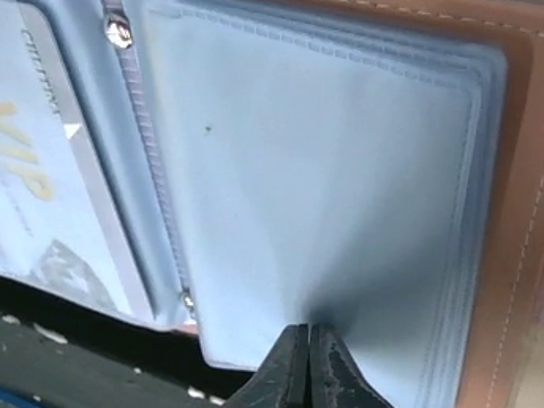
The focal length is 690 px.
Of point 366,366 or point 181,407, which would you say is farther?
point 181,407

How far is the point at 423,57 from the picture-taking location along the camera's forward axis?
94 mm

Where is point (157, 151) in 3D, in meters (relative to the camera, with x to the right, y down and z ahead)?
(-0.023, -0.011, 0.142)

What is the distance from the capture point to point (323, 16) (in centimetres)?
10.1

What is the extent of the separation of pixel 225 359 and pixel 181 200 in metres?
0.051

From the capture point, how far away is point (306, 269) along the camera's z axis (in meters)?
0.133

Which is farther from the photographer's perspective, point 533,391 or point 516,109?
point 533,391

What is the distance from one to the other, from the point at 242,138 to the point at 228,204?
1.7 cm

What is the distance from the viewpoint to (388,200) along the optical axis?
0.112 meters

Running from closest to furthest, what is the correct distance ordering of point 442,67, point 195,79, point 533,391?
point 442,67
point 195,79
point 533,391

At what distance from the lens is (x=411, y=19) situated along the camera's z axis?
9.7 centimetres

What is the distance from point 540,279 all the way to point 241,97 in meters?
0.059

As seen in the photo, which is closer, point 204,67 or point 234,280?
point 204,67

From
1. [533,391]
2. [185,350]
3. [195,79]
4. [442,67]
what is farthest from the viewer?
[185,350]

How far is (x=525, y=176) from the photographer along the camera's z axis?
101 millimetres

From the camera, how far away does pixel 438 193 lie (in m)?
0.106

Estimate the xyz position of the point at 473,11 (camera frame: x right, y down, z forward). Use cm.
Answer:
(2.8, -2.6, 9.2)

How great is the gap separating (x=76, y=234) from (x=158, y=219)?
0.074ft

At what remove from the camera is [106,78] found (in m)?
0.130

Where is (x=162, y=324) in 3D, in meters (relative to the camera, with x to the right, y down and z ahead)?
(-0.028, 0.031, 0.177)

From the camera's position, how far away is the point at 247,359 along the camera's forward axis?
0.539 feet

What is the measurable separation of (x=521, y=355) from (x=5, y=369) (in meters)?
0.220

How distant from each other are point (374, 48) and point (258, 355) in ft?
0.288
